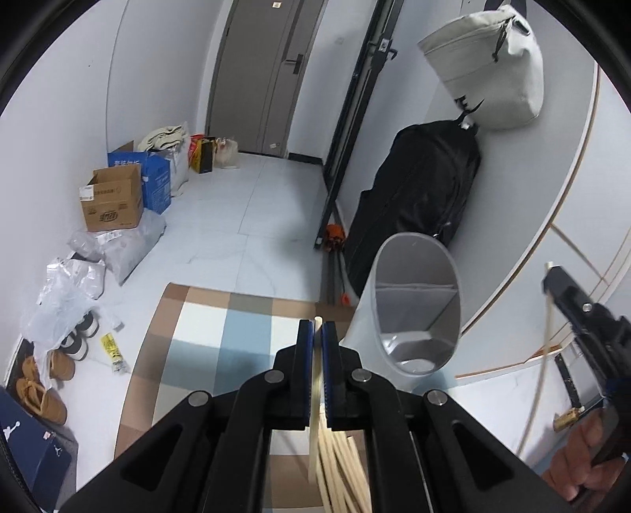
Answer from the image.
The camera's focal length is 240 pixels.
Distance from camera to the point at x=183, y=136: does it exceed 2m?
a: No b: Yes
a: No
distance from camera to the point at x=479, y=399?
a: 1.498m b: 0.349m c: 0.169m d: 0.723m
d: 0.723m
Based on this photo, what's the distance between the point at x=422, y=73 and the point at x=479, y=399?
a: 1.269m b: 2.032m
a: 1.269m
Estimate the distance that separates the point at x=145, y=147 and the point at x=427, y=364.
a: 2.814m b: 1.404m c: 11.301m d: 5.639m
b: 1.404m
Distance of the point at x=422, y=73 from the lens?
a: 0.377m b: 0.582m c: 1.382m d: 0.897m
b: 0.582m
What distance separates the point at x=183, y=136 from the point at x=178, y=360?
a: 0.313m b: 0.640m c: 1.309m
c: 1.309m
Estimate the distance between the camera and the point at x=145, y=147.
a: 0.908m b: 1.537m
a: 0.908m
